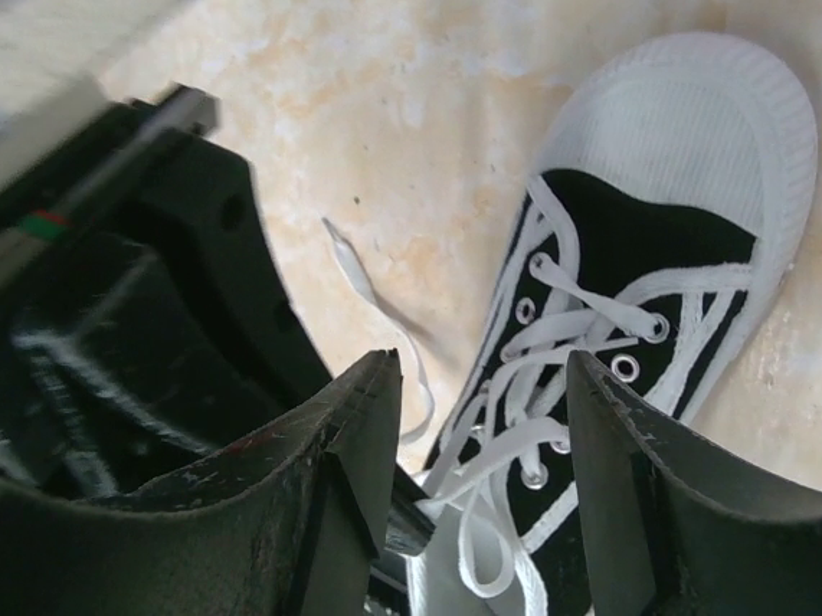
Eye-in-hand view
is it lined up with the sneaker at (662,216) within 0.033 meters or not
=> no
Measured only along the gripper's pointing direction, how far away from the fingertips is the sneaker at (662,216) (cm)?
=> 5.2
